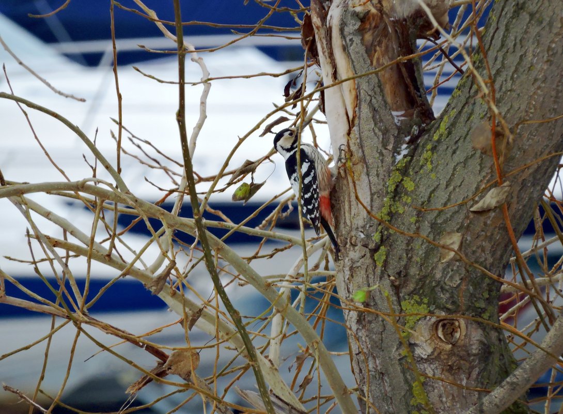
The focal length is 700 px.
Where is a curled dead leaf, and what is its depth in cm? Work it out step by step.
Location: (309, 39)
Endpoints: (305, 13), (316, 63)
Size in pixels = √((316 − 305)² + (63 − 13)²) = 51 px
Physical size ≈ 7.8 cm
Distance = focal length × physical size / size in pixels = 700 × 7.8 / 51 = 107.1 cm
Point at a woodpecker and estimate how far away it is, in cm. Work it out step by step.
Location: (310, 181)
Endpoints: (286, 127), (339, 255)
Size in pixels = √((339 − 286)² + (255 − 127)²) = 139 px
Physical size ≈ 23.1 cm
Distance = focal length × physical size / size in pixels = 700 × 23.1 / 139 = 116.3 cm
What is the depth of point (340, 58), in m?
0.979
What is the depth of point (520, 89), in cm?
84.3
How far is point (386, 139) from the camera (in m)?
0.952
